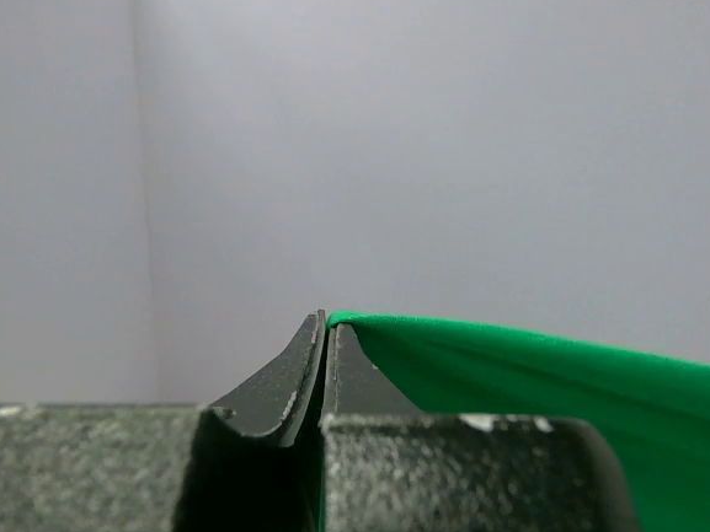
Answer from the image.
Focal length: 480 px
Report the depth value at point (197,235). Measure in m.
Roughly 0.640 metres.
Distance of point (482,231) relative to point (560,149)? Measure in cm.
Roughly 12.2 centimetres.
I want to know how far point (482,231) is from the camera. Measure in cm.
Roughly 57.1 centimetres.
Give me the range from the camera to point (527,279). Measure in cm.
Roughly 57.9 centimetres.
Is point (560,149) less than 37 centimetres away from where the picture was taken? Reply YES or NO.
NO.
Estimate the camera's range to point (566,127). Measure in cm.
Roughly 50.5 centimetres.
